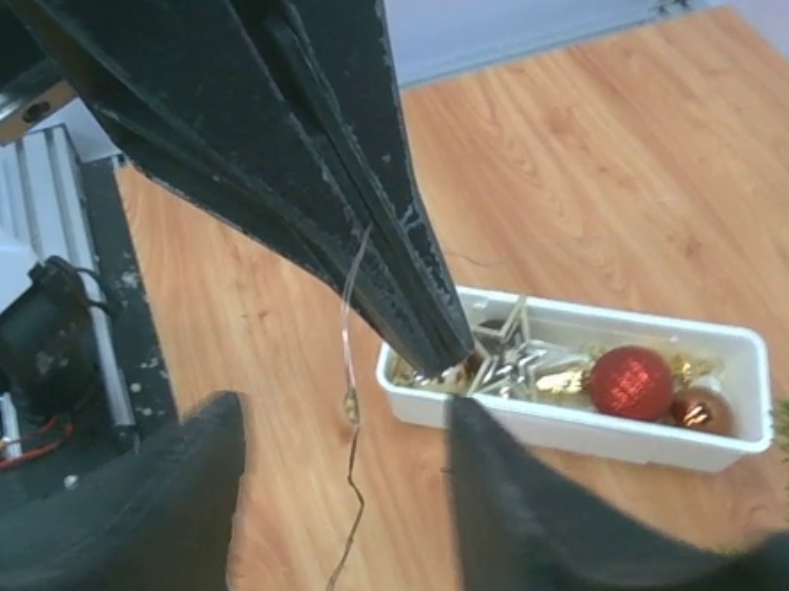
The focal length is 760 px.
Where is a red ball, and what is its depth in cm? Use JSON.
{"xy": [630, 380], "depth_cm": 52.0}
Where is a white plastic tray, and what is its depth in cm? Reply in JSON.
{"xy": [578, 432], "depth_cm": 53.6}
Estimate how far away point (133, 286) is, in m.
0.67
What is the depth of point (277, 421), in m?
0.59
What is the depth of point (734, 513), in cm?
54.1
